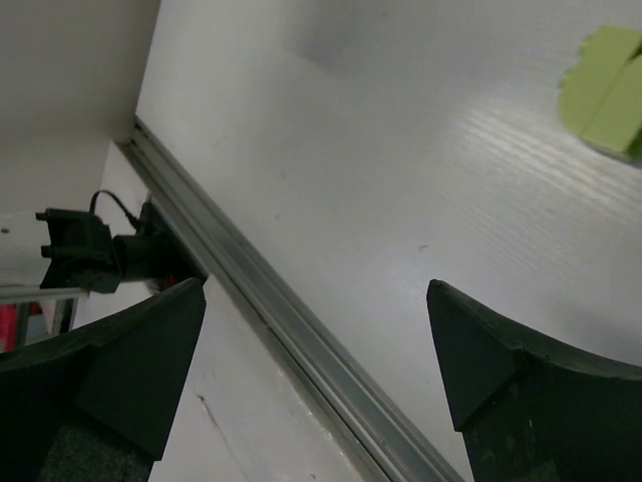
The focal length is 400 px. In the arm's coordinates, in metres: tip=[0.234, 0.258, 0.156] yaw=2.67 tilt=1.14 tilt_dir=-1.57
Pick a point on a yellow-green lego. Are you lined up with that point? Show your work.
Yellow-green lego: pixel (600, 90)
Where the gripper would land if lowered straight down: (476, 280)
Offset right in the image: about 0.076 m
Offset up in the image: about 0.089 m
Image right, in the arm's axes = (cos(yaw), sin(yaw)) = (cos(2.67), sin(2.67)) = (-0.891, 0.454)
Image up, in the arm's axes = (-sin(yaw), cos(yaw)) = (-0.454, -0.891)
Move = offset right * image right + offset up * image up = 0.076 * (-0.891, 0.454) + 0.089 * (-0.454, -0.891) = (-0.108, -0.045) m
New position = tip + move = (0.234, 0.258) + (-0.108, -0.045) = (0.126, 0.213) m
Length of the move = sqrt((-0.108)^2 + (-0.045)^2) = 0.117 m
Lined up (within 0.02 m)? 0.117 >= 0.02, so no
